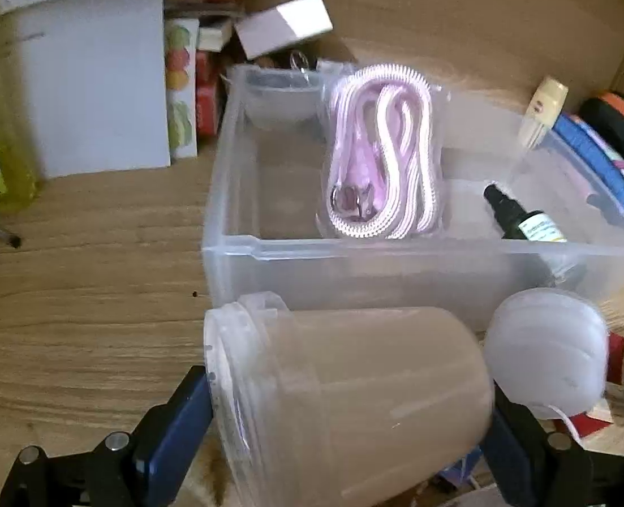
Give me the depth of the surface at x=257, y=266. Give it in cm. approximately 9.7 cm
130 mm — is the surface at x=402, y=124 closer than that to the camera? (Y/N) N
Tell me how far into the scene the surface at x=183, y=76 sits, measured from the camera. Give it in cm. approximately 21.3 cm
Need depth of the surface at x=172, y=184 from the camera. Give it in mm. approximately 232 mm
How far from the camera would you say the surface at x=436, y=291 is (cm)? approximately 13.0 cm
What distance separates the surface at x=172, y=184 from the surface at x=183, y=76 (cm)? approximately 7.9 cm
